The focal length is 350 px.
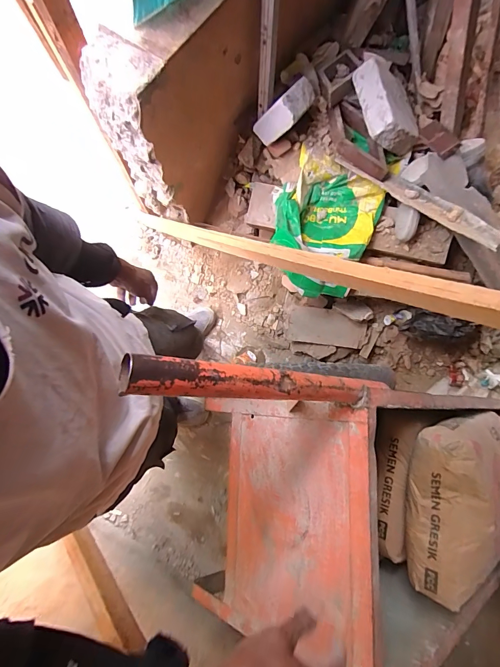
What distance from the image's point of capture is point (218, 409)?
0.832 m

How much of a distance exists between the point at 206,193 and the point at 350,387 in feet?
3.248

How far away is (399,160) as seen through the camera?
3.601 ft

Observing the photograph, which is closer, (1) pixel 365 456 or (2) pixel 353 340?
(1) pixel 365 456

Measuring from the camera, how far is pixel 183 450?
54.70 inches

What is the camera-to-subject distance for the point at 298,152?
3.611 ft

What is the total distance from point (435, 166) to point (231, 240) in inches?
24.49

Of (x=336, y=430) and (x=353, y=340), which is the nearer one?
(x=336, y=430)

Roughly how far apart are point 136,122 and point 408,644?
122.3 centimetres

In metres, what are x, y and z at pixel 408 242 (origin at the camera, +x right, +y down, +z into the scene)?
(0.517, -0.295, 1.127)

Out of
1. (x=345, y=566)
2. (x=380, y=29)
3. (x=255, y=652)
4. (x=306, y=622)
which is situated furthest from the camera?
(x=380, y=29)

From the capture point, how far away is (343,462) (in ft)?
1.956

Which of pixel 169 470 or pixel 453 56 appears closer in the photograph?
pixel 453 56

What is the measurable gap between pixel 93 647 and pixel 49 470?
22.2 centimetres

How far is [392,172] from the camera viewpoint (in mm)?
1070

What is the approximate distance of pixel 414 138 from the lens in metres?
1.047

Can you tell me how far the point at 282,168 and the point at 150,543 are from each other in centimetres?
142.5

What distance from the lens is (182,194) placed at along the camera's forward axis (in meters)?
1.139

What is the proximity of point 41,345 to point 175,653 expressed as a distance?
0.331 m

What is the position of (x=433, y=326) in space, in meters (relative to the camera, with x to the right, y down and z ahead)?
(0.653, -0.024, 1.229)

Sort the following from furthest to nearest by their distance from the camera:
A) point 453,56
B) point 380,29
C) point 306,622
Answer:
point 380,29 > point 453,56 > point 306,622

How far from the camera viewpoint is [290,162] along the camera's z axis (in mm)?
1131

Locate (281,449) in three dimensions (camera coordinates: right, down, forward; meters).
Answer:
(0.063, 0.232, 0.694)
